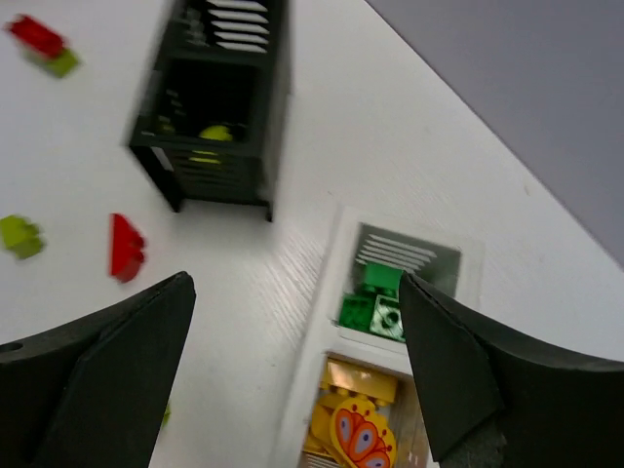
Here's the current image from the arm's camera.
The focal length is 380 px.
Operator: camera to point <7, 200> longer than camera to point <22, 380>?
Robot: yes
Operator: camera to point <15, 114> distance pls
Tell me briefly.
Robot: Approximately 440 millimeters.
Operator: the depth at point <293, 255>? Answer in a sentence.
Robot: The camera is 396 millimeters from point <293, 255>.
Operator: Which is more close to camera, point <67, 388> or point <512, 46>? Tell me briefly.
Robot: Going with point <67, 388>.
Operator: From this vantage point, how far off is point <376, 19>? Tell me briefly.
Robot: About 513 millimeters from the camera.
